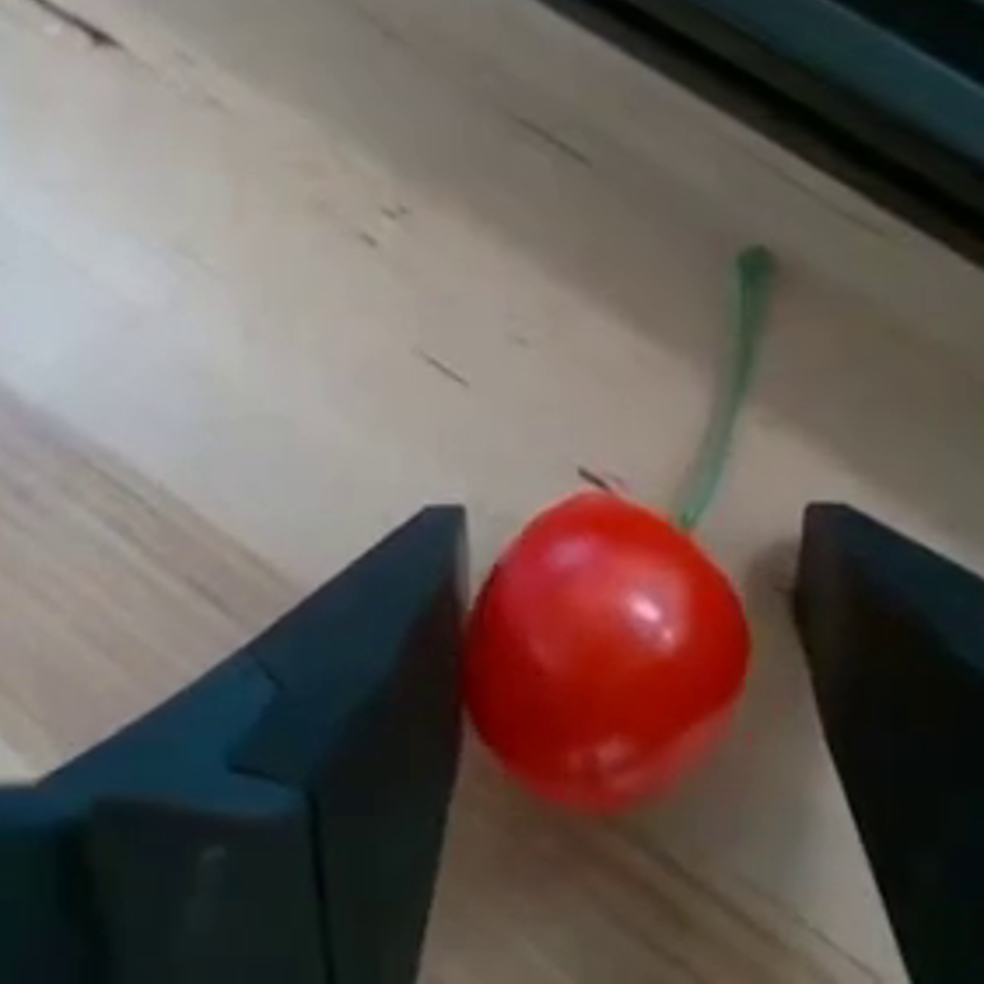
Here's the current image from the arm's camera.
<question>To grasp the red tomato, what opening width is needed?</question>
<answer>24 millimeters</answer>
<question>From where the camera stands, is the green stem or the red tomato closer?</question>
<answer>the red tomato</answer>
